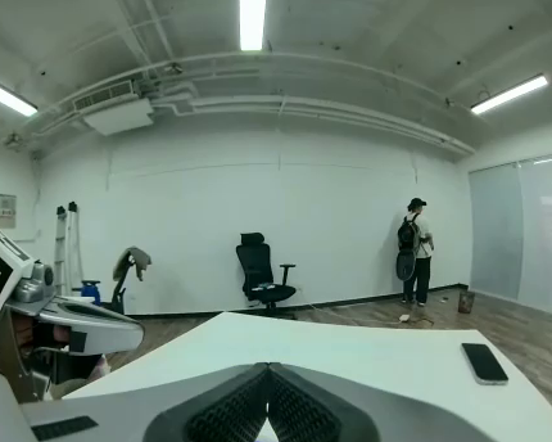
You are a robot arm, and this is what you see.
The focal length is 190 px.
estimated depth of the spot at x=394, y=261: 2.83 metres
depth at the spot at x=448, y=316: 1.86 metres
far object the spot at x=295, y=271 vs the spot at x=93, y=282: the spot at x=295, y=271
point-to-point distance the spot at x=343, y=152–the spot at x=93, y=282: 3.73 metres
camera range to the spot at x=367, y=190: 2.88 metres
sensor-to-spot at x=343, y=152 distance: 2.90 metres
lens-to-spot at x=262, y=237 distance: 2.52 metres
